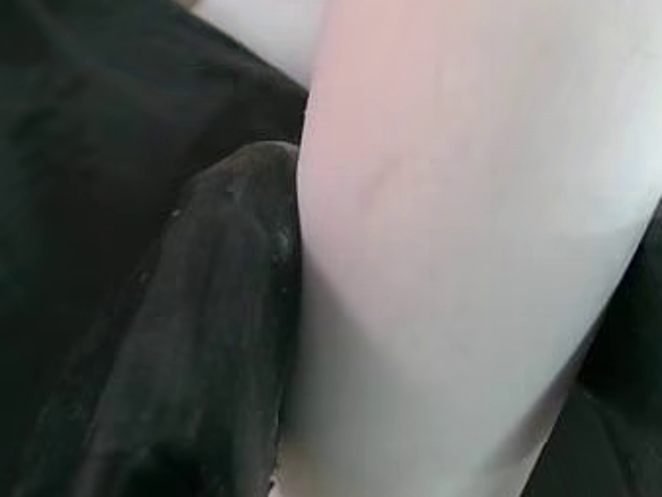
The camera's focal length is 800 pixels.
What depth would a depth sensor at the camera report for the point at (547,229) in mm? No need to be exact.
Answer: 65
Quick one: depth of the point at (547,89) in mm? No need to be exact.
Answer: 59
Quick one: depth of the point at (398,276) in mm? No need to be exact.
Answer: 69
